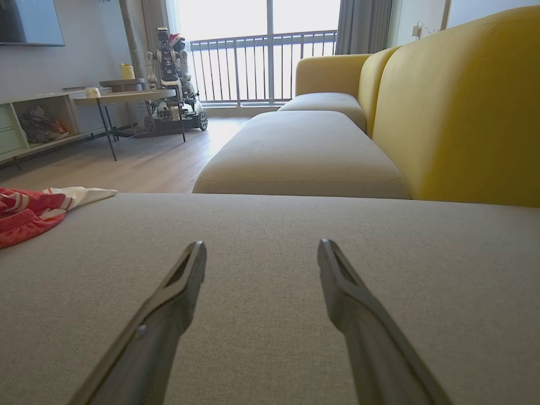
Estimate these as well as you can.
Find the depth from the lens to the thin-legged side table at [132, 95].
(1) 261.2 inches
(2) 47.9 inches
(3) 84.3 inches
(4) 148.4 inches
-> (3) 84.3 inches
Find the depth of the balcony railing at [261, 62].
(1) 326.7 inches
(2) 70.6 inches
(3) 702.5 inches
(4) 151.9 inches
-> (4) 151.9 inches
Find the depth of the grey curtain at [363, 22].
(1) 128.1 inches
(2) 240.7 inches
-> (1) 128.1 inches
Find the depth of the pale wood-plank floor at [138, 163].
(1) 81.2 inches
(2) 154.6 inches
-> (1) 81.2 inches
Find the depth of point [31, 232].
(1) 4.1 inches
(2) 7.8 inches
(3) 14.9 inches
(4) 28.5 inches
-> (3) 14.9 inches
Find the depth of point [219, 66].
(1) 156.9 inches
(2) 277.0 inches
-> (1) 156.9 inches
